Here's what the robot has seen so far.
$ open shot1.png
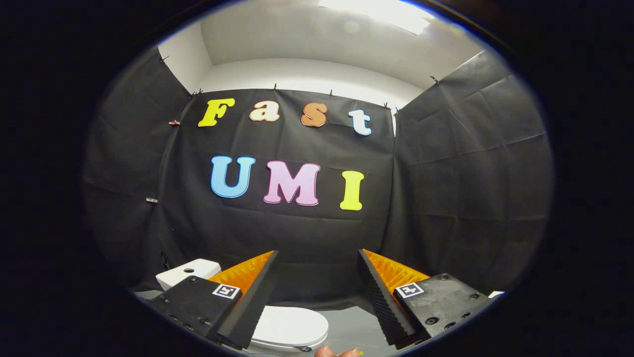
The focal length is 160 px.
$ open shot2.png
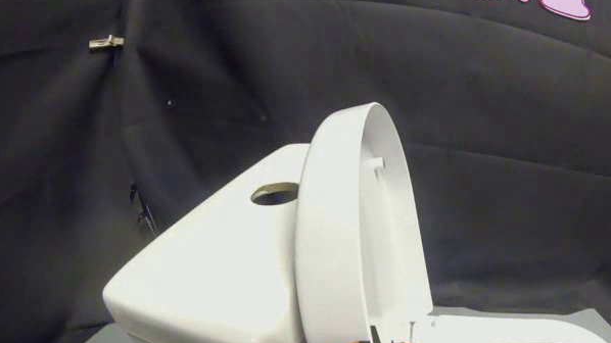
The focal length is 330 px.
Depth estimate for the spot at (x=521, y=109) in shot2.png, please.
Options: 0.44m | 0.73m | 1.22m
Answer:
0.73m
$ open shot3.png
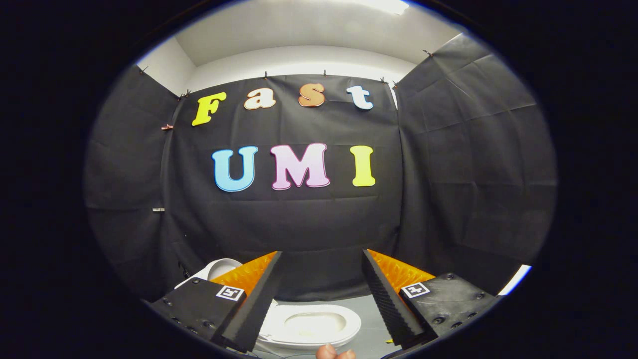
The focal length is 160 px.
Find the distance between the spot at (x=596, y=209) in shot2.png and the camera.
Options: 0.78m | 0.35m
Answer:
0.78m
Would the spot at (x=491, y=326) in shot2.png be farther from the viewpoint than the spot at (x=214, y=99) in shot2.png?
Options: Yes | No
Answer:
No
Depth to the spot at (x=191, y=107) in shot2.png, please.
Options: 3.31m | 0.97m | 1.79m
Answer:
0.97m
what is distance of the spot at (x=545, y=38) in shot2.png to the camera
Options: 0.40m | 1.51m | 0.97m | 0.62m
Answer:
0.62m
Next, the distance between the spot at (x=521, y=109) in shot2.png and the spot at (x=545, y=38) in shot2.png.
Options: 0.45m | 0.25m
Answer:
0.25m
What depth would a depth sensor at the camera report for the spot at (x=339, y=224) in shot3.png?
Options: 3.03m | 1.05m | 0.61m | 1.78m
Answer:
1.05m
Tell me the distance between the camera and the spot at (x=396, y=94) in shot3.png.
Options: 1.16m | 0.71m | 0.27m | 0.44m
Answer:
1.16m
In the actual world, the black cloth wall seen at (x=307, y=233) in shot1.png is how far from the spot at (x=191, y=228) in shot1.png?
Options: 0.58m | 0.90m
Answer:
0.90m
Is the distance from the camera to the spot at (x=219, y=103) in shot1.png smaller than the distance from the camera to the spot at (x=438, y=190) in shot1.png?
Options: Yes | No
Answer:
No
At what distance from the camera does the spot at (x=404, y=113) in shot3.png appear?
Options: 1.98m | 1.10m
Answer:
1.10m
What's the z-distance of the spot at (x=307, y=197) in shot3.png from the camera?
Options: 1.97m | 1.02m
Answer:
1.02m
